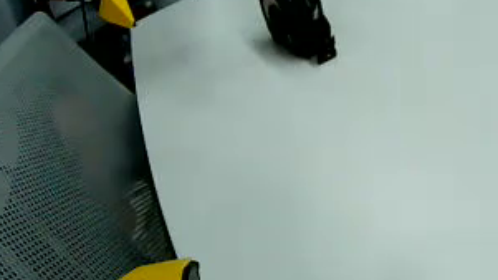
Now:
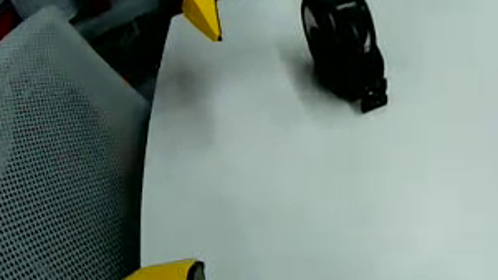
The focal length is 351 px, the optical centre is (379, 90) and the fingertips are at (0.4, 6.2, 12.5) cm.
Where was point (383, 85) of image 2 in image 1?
[331, 42]
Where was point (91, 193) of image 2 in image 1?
[97, 169]
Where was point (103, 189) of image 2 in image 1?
[109, 160]
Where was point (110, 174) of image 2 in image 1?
[111, 148]
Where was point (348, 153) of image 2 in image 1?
[308, 107]
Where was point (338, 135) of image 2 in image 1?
[298, 90]
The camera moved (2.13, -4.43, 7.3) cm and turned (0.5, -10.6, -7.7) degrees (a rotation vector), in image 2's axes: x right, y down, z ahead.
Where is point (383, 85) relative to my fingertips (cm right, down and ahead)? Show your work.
Same point in image 1: (331, 42)
Lens distortion: small
Without the rotation = (331, 42) rotated by (-0.5, 10.6, 7.7) degrees = (403, 44)
Disparity in y = 44 − 85 = -41 px
Pixels from centre = 44 − 90 = -46 px
Depth = (focal length × move down − pixels from centre × move ahead) ÷ disparity = (351 × (-4.43) − (-46) × 7.3) ÷ (-41) = (-1554.93 − (-335.8)) ÷ (-41) = -1219.13 ÷ (-41) = 29.7 cm
Right of the camera = (x − centre x) × depth ÷ focal length = (383 − 379) × 29.7 ÷ 351 = 0.3 cm
Down from the camera = (y − centre y) × depth ÷ focal length = (85 − 90) × 29.7 ÷ 351 = -0.4 cm
Offset = (right, down, depth) − fingertips = (0.3, -0.4, 29.7) − (0.4, 6.2, 12.5) = (-0.1, -6.6, 17.2) cm
Between the fingers? no
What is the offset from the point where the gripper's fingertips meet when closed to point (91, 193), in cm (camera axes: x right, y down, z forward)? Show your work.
Same point in image 1: (97, 169)
Lens distortion: too large to triangulate
Estimated depth ≈ 19.6 cm
Right of the camera ≈ -22.5 cm
Down from the camera ≈ 8.0 cm
Offset = (right, down, depth) − fingertips = (-22.5, 8.0, 19.6) − (0.4, 6.2, 12.5) = (-22.9, 1.8, 7.1) cm
Between the fingers? no
